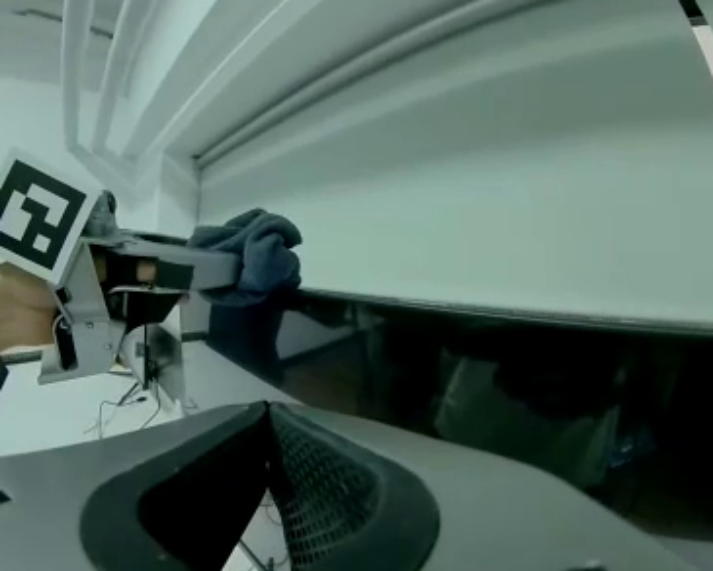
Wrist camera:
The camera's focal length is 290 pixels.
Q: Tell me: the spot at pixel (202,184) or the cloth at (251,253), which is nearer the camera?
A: I'd say the cloth at (251,253).
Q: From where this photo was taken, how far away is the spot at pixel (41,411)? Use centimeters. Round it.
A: Estimated at 55cm.
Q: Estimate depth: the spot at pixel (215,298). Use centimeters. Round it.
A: Approximately 22cm.
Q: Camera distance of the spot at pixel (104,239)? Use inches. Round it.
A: The camera is 6in from the spot at pixel (104,239).
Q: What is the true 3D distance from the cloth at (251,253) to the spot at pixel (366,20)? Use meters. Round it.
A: Around 0.68m.
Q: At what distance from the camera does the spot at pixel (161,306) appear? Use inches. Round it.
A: Roughly 8in.
